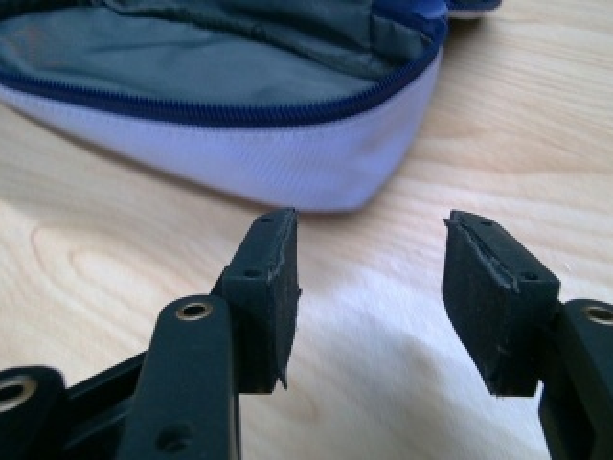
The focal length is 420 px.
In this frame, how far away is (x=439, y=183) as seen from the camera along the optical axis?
0.16 metres

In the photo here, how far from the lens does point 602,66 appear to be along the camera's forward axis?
0.19 meters

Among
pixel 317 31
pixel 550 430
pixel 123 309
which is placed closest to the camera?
pixel 550 430

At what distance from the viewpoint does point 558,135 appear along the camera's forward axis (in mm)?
165

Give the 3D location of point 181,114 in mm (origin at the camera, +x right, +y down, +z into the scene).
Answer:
(-34, -32, 117)

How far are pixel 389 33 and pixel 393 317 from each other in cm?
11.9

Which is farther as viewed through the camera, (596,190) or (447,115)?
(447,115)

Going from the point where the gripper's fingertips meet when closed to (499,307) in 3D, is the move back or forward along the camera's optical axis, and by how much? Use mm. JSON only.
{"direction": "back", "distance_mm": 39}

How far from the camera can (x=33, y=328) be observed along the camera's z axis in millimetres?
139

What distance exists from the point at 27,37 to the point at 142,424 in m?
0.23

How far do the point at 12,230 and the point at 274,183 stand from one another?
107mm

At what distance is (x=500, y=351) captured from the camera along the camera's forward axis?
7.2cm

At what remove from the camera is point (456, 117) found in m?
0.18

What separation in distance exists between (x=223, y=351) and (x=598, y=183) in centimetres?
15.5

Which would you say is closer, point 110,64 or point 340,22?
point 340,22

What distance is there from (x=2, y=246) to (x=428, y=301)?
0.15m

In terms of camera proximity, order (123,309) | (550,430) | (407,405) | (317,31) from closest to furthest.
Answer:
(550,430) < (407,405) < (123,309) < (317,31)

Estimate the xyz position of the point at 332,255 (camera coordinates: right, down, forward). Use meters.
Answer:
(0.009, 0.009, 0.143)

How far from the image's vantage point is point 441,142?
169 mm

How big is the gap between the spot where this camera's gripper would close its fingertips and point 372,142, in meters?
0.04

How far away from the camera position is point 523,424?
0.11 metres

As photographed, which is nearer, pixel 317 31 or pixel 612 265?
pixel 612 265

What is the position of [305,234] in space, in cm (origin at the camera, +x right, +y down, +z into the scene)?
(0.0, 0.2, 14.9)

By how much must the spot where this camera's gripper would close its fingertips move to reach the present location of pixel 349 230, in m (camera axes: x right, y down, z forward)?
(-0.002, -0.006, 0.037)

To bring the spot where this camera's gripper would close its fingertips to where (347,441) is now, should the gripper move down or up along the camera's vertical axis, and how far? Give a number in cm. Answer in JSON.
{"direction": "down", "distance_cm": 5.0}

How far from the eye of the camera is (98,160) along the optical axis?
182 mm

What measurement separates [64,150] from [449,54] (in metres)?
0.18
